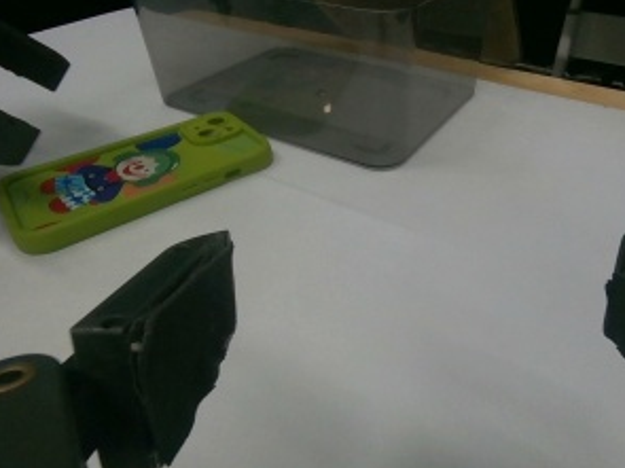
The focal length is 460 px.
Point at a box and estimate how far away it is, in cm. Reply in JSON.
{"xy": [335, 58], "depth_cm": 26.7}
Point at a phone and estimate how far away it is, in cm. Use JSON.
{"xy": [79, 195], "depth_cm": 26.0}
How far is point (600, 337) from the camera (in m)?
0.200
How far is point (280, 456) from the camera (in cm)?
16.0
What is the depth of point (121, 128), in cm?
34.7
